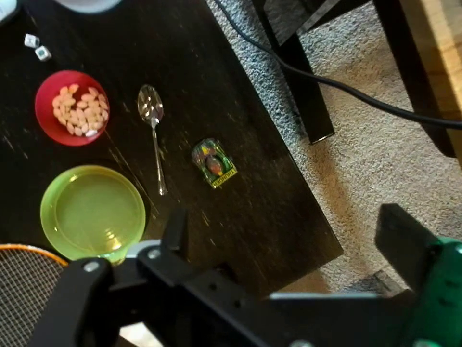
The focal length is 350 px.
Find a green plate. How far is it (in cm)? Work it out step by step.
Position in the image: (52, 212)
Edges: (40, 208), (145, 219)
Apparent size = √((145 - 40)² + (219 - 208)²) = 106 px
Actual size ≈ 18.7 cm
Distance from the camera = focal length · actual size / apparent size = 350 · 18.7 / 106 = 61.7 cm
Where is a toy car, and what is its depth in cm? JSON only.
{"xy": [214, 163], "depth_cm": 59.3}
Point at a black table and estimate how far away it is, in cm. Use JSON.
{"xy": [258, 212], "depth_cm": 65.8}
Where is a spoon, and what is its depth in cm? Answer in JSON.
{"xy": [155, 140], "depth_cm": 63.3}
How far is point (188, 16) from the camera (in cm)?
60.5
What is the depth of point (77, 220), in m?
0.650
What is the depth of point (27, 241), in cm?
65.9
